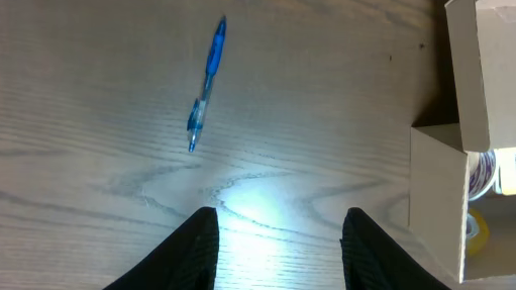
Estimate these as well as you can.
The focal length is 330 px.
### Would the blue pen seen at column 196, row 119 remain out ahead of the end effector after it moves 14 cm forward? True or false?
True

### Looking at the image, does the blue pen seen at column 196, row 119 sit to the right of the end effector? True or false?
False

